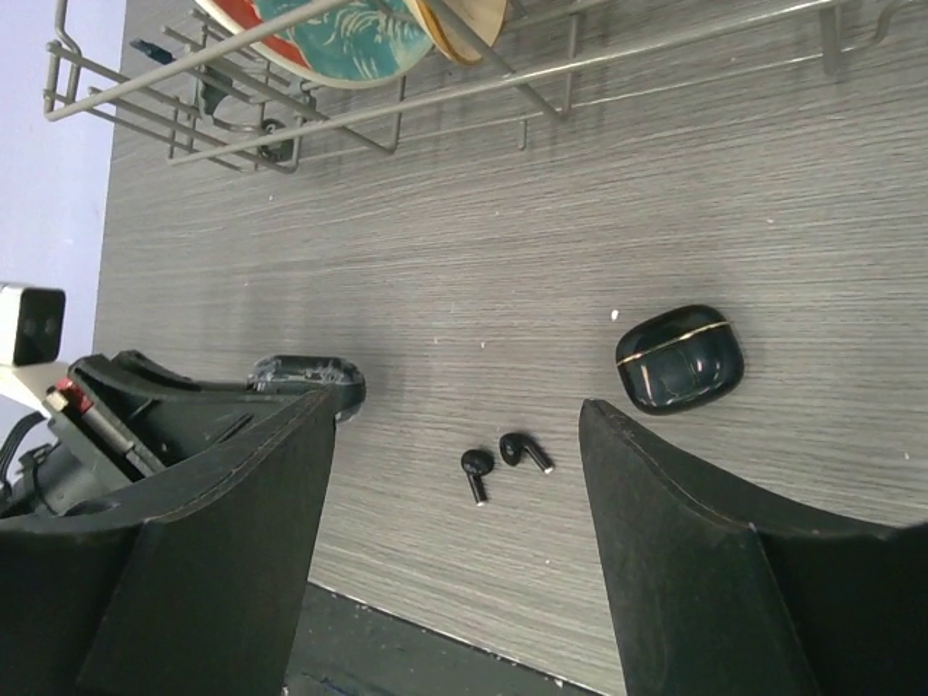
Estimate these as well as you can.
> Jaw opening for the glossy black oval charging case located at [682, 361]?
5.1cm
> closest to cam between the tiny black earbud located at [514, 442] and the glossy black oval charging case located at [682, 361]?
the glossy black oval charging case
> How far off is the glossy black oval charging case located at [682, 361] from the tiny black earbud located at [514, 442]?
10.0cm
